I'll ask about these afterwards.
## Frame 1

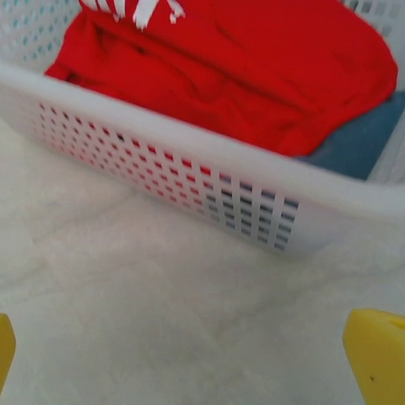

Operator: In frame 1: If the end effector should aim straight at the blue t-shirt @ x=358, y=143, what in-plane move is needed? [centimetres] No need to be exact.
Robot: right: 11 centimetres / up: 2 centimetres
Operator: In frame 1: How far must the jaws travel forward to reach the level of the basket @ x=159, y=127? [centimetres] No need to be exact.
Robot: 7 centimetres
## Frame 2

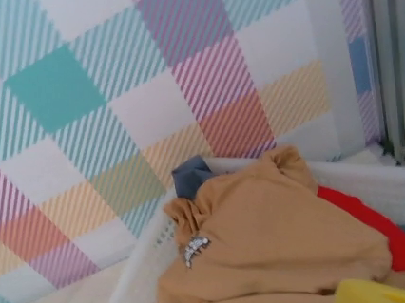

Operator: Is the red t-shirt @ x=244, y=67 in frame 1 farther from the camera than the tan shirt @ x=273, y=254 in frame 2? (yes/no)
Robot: no
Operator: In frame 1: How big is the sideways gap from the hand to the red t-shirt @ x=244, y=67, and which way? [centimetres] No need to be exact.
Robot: right: 4 centimetres
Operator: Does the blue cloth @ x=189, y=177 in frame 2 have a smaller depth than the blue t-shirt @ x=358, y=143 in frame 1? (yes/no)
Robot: no
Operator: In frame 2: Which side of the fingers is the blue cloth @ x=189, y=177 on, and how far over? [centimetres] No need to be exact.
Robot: right: 4 centimetres
